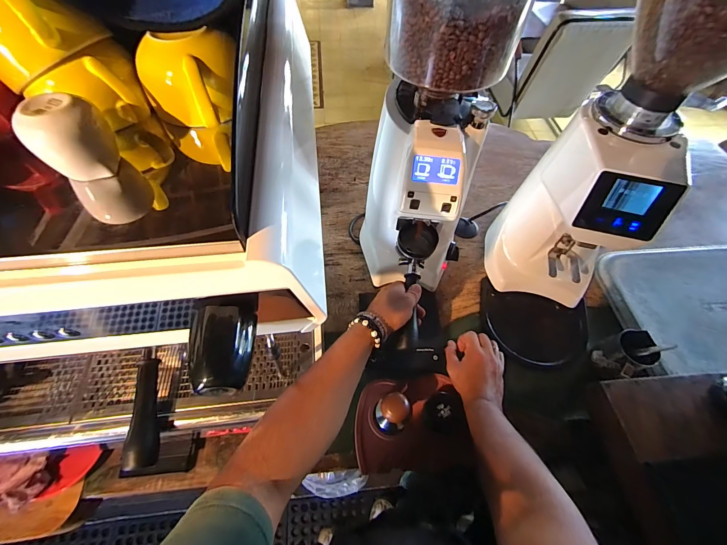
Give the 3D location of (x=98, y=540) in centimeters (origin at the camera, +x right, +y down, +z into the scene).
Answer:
(-90.2, 91.4, 111.7)

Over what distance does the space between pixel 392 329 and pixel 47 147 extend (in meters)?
0.408

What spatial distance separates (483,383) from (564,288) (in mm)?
279

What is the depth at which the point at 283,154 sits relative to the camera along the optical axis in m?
0.288

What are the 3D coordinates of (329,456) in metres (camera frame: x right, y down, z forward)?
(-0.056, 0.307, 0.547)

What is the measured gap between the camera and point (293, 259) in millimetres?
243

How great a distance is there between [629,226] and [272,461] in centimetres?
56.5

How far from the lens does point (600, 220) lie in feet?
1.561

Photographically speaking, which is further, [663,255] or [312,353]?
[663,255]

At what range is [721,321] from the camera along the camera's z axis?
26.06 inches

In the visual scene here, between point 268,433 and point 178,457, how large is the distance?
0.256 meters

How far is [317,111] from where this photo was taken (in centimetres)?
242.9

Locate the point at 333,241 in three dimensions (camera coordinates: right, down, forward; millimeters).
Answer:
(-70, -74, 776)

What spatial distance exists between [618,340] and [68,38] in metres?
0.797

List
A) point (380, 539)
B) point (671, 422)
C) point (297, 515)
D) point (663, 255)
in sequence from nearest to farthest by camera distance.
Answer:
point (380, 539), point (671, 422), point (663, 255), point (297, 515)

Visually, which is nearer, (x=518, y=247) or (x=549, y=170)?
(x=549, y=170)

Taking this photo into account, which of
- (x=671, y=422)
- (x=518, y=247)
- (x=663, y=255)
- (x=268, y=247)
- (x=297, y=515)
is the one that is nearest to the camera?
(x=268, y=247)

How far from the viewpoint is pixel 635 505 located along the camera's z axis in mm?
474

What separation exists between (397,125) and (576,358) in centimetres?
54.8

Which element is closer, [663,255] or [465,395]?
[465,395]

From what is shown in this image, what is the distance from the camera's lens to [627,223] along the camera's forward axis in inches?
18.51

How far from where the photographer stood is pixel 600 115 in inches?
19.04

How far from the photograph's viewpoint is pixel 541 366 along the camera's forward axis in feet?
2.043
